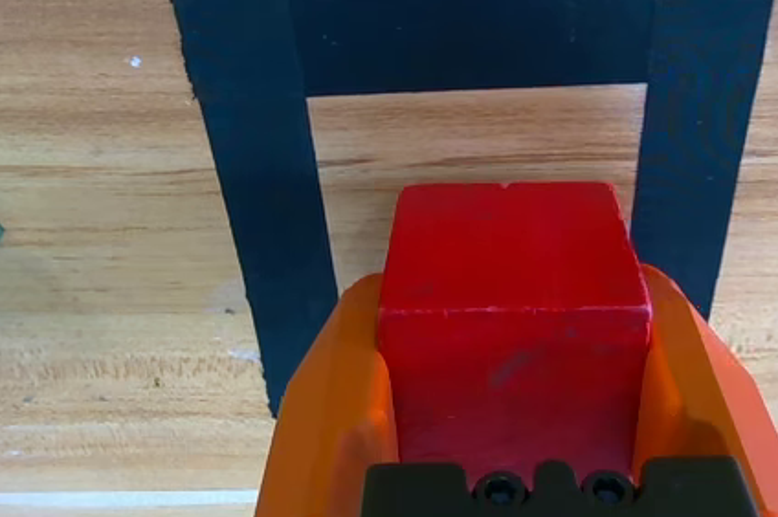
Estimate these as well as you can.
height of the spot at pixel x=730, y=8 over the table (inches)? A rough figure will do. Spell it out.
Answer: Zero inches
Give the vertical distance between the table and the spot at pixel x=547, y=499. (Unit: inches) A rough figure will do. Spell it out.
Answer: Three inches
